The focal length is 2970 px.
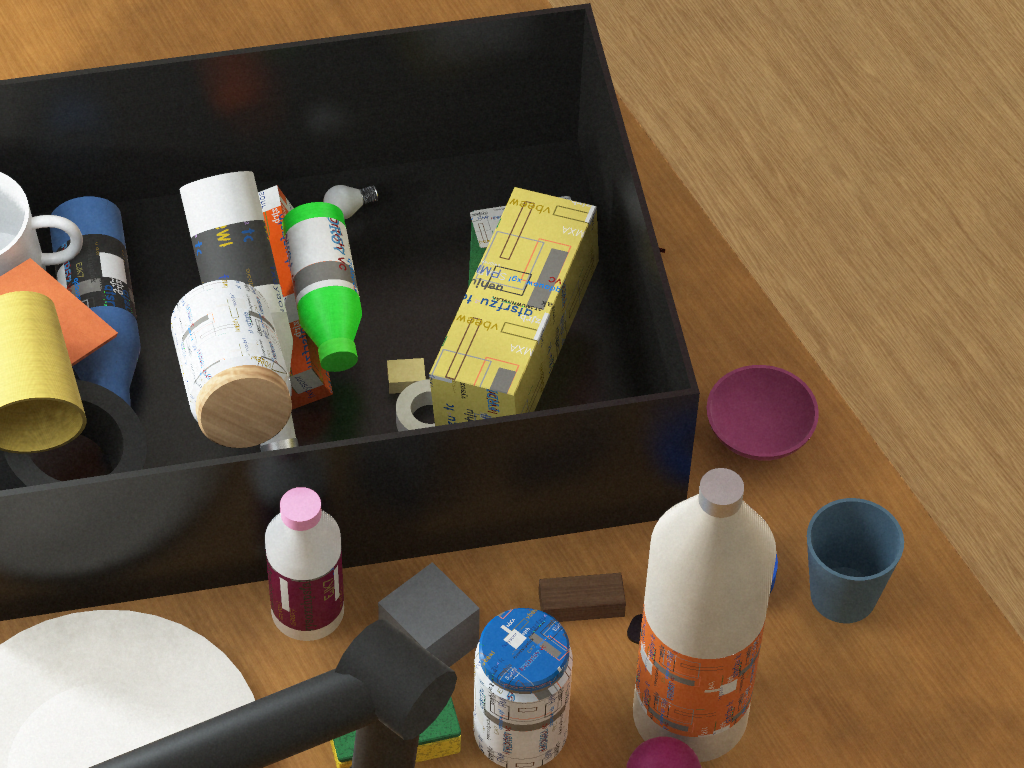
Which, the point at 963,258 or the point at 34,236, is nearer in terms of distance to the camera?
the point at 34,236

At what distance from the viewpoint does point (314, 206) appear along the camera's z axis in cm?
241.1

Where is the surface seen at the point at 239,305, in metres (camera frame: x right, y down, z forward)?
(-0.207, -0.060, 2.260)

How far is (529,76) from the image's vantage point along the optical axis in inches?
98.68

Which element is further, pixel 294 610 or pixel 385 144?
pixel 385 144

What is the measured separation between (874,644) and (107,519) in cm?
59.7

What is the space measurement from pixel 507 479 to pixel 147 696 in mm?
319

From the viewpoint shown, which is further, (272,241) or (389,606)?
(272,241)

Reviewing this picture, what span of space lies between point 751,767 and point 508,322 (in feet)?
1.283

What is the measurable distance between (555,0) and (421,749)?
1.608m

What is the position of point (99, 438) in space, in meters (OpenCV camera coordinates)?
(-0.323, 0.043, 2.327)

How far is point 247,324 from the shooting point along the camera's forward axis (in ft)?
7.361

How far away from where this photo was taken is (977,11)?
11.951 feet

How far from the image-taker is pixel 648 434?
2.261 meters

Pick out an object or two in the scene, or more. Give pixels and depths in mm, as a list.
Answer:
- bulb (350,198): 2511 mm
- bowl (762,412): 2422 mm

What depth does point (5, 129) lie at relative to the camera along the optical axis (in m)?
2.434

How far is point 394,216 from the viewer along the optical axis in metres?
2.533

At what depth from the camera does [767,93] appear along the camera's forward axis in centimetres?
355.9
